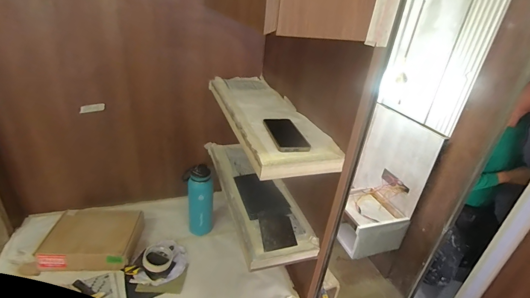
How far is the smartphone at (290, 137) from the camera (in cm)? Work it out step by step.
Edges: (263, 120), (309, 150)
Actual size across the view ≈ 13.9 cm
Size in the image = √((309 − 263)² + (150 − 120)²) = 55 px
Focal length ≈ 290 px
Depth = focal length × actual size ÷ size in the image = 290 × 13.9 ÷ 55 = 73.3 cm
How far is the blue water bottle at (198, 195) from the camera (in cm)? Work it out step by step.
Edges: (196, 165), (204, 235)
Actual size across the view ≈ 25.9 cm
Size in the image = √((204 − 196)² + (235 − 165)²) = 70 px
Depth = focal length × actual size ÷ size in the image = 290 × 25.9 ÷ 70 = 107.3 cm
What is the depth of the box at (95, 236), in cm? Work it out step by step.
Edges: (42, 241), (138, 241)
Actual size across the view ≈ 32.8 cm
Size in the image = 138 − 42 = 96 px
Depth = focal length × actual size ÷ size in the image = 290 × 32.8 ÷ 96 = 99.1 cm
